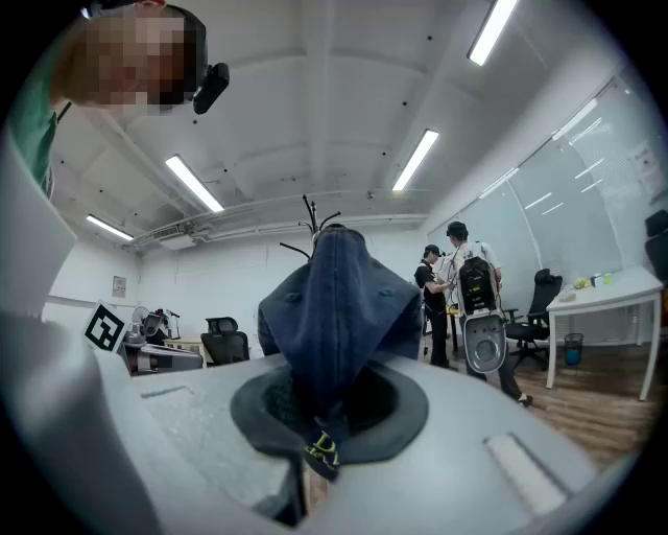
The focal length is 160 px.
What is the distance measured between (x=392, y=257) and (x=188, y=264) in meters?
5.230

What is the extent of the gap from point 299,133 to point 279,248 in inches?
94.80

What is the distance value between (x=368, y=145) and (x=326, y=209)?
167.8 cm

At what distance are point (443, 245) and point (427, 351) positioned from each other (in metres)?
2.345

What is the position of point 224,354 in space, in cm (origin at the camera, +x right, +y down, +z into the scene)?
(-109.1, 88.1, 126.4)

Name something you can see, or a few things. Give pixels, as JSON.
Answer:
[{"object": "cap", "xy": [340, 304]}]

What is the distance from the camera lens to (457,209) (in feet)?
8.680

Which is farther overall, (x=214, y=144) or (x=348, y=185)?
(x=348, y=185)

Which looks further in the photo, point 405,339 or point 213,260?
point 213,260

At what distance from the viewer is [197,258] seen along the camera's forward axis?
327.9 cm

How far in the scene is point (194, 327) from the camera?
288.3cm

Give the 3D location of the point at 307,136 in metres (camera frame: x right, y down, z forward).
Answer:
(-0.472, -2.283, 2.279)

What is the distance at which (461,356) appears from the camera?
5.833ft

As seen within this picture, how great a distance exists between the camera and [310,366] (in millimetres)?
73

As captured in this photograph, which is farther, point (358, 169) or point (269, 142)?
point (358, 169)

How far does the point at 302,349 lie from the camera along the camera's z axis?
7.6 cm

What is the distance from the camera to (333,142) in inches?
98.41

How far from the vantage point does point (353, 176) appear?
3437 millimetres
